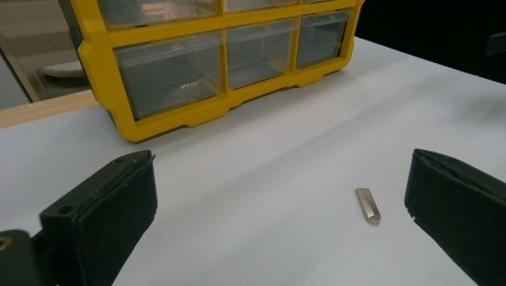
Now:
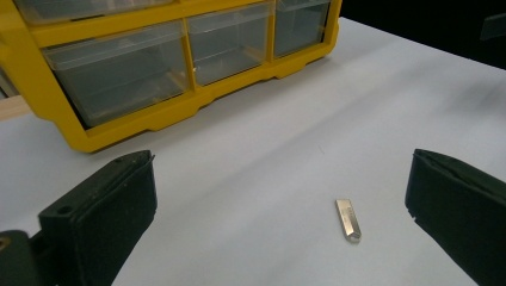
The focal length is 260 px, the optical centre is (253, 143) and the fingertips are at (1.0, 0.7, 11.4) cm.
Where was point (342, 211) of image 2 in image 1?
[362, 198]
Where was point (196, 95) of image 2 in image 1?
[227, 98]
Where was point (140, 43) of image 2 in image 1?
[188, 47]
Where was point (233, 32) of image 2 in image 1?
[258, 45]
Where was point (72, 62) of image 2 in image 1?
[134, 61]
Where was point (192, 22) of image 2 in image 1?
[230, 32]
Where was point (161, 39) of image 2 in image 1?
[204, 45]
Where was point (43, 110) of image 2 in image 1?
[107, 100]
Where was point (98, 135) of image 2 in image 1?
[145, 126]
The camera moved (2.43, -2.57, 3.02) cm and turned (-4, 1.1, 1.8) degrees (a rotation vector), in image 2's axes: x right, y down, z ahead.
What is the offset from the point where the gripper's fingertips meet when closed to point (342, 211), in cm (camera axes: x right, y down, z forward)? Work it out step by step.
Same point in image 1: (362, 198)
Lens distortion: small
Without the rotation = (362, 198) rotated by (4, -1.1, -1.8) degrees = (356, 176)
Disparity in y = 176 - 211 = -35 px
Pixels from centre = 176 - 143 = 33 px
Depth = (focal length * move down - pixels from centre * move ahead) / disparity = (260 * (-2.57) - 33 * 3.02) / (-35) = (-668.2 - 99.66) / (-35) = -767.86 / (-35) = 21.9 cm
Right of the camera = (x - centre x) * depth / focal length = (342 - 253) * 21.9 / 260 = 7.5 cm
Down from the camera = (y - centre y) * depth / focal length = (211 - 143) * 21.9 / 260 = 5.7 cm
From the fingertips = (right, down, depth) - fingertips = (7.5, 5.7, 21.9) - (1.0, 0.7, 11.4) = (6.5, 5.0, 10.5) cm
Is that point where the fingertips would close? no
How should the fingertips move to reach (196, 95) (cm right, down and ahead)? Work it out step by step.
Same point in image 1: (227, 98)
Lens distortion: small
Without the rotation = (227, 98) rotated by (4, -1.1, -1.8) degrees = (220, 80)
Disparity in x = 220 - 196 = 24 px
Pixels from centre = 220 - 253 = -33 px
Depth = (focal length * move right - pixels from centre * move ahead) / disparity = (260 * 2.43 - (-33) * 3.02) / 24 = (631.8 - (-99.66)) / 24 = 731.46 / 24 = 30.5 cm
Right of the camera = (x - centre x) * depth / focal length = (196 - 253) * 30.5 / 260 = -6.7 cm
Down from the camera = (y - centre y) * depth / focal length = (95 - 143) * 30.5 / 260 = -5.6 cm
From the fingertips = (right, down, depth) - fingertips = (-6.7, -5.6, 30.5) - (1.0, 0.7, 11.4) = (-7.7, -6.3, 19.1) cm
Is that point where the fingertips would close? no
